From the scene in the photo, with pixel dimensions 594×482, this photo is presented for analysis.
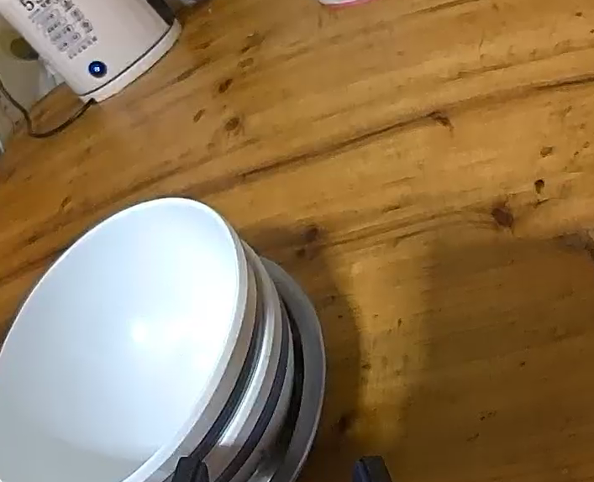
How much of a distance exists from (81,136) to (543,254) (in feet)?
1.506

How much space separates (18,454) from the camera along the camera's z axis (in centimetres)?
14.8

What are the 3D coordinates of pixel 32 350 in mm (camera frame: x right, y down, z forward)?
(-105, 40, 182)

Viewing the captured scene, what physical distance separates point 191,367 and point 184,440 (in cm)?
7.9

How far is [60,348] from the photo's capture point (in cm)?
18.8

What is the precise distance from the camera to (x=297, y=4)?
1.472 ft

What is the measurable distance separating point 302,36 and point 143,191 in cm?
17.6

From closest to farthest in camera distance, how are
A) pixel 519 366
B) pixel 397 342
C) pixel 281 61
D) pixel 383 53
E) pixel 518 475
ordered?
pixel 518 475
pixel 519 366
pixel 397 342
pixel 383 53
pixel 281 61

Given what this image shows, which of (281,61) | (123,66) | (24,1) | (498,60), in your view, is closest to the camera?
(498,60)

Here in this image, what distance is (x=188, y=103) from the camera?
16.14 inches

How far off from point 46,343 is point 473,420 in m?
0.163

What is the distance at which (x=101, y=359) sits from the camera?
194 millimetres

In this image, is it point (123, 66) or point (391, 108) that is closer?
point (391, 108)

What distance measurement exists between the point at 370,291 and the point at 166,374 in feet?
0.294

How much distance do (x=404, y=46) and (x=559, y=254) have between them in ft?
0.636

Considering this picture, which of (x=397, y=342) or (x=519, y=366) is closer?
(x=519, y=366)

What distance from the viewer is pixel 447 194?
224mm

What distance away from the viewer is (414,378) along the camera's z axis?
0.580ft

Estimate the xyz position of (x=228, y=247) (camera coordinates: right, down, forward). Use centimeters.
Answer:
(-2.0, 0.2, 15.4)

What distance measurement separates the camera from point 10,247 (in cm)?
43.0

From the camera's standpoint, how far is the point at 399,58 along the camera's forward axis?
313 millimetres

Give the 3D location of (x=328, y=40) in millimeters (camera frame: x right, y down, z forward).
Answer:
(24, -153, 370)

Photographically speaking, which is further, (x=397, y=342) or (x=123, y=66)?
(x=123, y=66)
